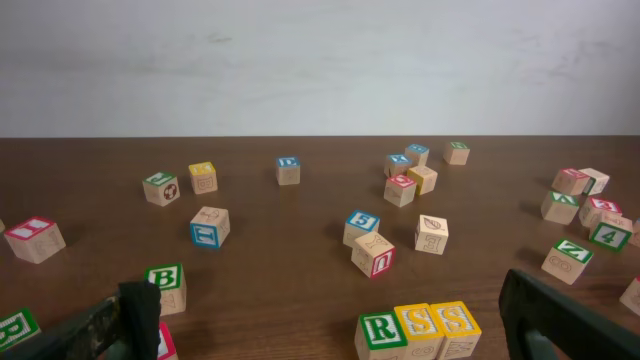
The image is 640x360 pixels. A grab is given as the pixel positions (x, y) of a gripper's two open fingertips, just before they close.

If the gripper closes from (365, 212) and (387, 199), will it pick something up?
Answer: No

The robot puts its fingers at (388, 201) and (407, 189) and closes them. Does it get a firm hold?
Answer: Yes

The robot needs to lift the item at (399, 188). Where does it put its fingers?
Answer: [[377, 190], [420, 200]]

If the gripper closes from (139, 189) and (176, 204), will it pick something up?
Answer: Yes

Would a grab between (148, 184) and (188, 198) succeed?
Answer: Yes

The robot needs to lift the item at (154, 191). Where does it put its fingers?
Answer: [[137, 196], [184, 186]]

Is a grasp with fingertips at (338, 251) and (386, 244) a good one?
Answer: Yes

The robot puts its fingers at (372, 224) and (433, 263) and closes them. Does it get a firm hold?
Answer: No

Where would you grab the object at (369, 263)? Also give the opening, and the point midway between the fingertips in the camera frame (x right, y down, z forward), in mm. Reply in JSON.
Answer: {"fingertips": [[341, 227], [402, 265]], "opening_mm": 83, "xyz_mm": [54, 71, 360]}

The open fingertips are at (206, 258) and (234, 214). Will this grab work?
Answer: Yes

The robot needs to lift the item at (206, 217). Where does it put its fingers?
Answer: [[186, 231], [238, 231]]

